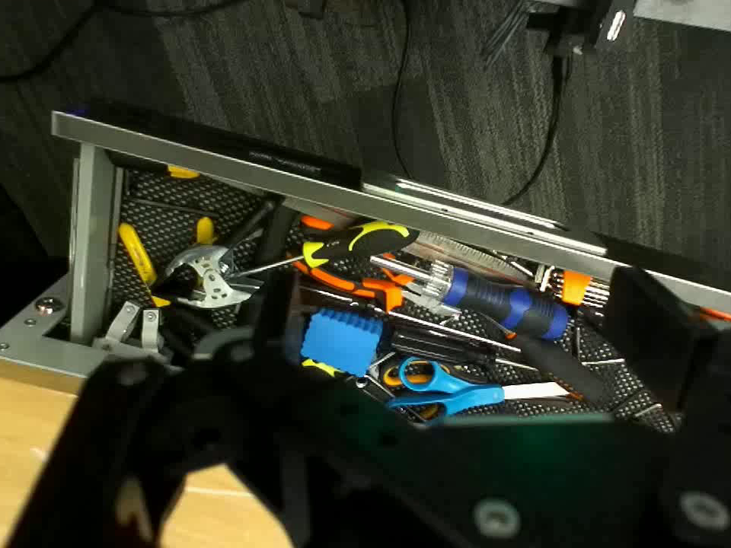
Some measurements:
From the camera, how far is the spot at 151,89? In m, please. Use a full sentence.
Seen from the camera, the spot at 151,89 lies at a depth of 1.257 m.
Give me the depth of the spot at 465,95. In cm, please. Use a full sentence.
The depth of the spot at 465,95 is 121.1 cm.
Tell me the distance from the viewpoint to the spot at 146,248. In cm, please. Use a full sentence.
The z-distance from the camera to the spot at 146,248 is 49.4 cm.
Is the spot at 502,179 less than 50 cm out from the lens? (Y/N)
N
